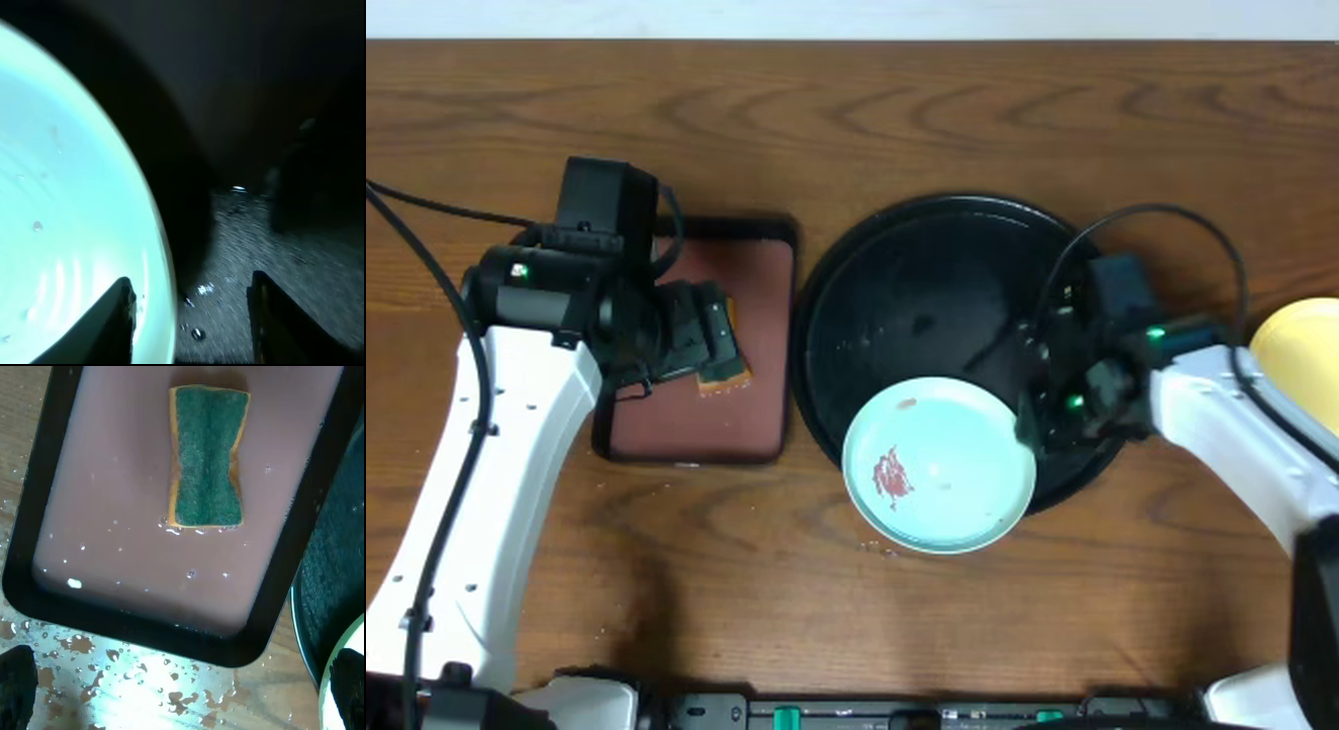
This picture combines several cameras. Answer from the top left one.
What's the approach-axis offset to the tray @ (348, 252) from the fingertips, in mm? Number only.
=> 13
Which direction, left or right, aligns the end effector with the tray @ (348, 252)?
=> right
